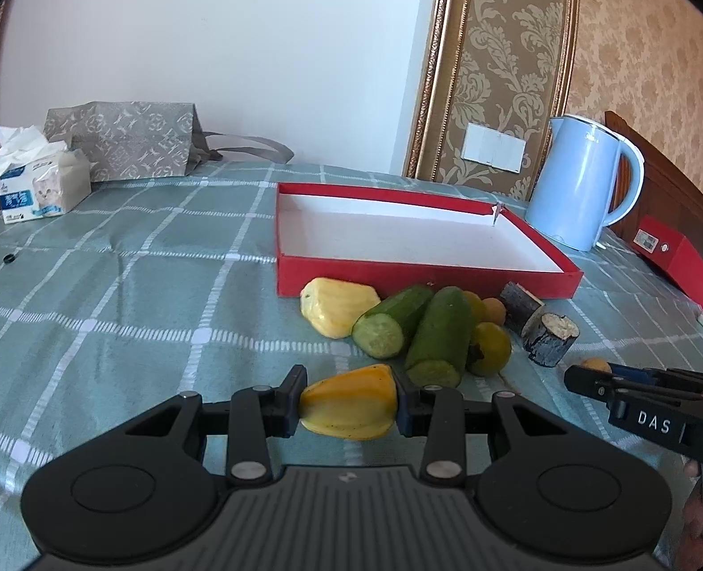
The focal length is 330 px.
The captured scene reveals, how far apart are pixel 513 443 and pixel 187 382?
0.16m

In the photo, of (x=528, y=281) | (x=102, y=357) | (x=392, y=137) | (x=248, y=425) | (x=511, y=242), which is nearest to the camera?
(x=248, y=425)

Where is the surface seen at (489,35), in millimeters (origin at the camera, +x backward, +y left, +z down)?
(-550, -316, -570)

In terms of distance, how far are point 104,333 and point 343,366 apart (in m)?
0.16

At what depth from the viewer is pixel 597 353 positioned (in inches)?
9.58

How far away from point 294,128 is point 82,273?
2.028 ft

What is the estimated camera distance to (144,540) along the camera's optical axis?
34 mm

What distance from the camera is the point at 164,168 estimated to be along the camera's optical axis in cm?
42.0

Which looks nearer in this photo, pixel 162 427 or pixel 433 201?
pixel 162 427

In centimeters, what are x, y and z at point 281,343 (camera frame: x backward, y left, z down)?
(-20.3, 4.3, 3.6)

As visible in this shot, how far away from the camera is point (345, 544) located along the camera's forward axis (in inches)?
1.61

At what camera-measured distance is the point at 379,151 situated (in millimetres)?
771

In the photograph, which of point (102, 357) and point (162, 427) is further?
point (102, 357)

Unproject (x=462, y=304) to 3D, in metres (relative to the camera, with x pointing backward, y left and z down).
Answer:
(-0.200, -0.070, 0.011)

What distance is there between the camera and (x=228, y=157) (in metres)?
0.59

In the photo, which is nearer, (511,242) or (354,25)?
(511,242)

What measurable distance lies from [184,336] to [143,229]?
18.3 cm

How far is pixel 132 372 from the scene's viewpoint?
15.7cm

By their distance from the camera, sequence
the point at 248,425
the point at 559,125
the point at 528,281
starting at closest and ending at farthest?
the point at 248,425
the point at 528,281
the point at 559,125

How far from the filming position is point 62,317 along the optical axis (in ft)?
0.57

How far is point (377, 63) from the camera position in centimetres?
65.3

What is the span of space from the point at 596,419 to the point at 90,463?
272 mm

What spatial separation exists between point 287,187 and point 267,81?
0.46 m
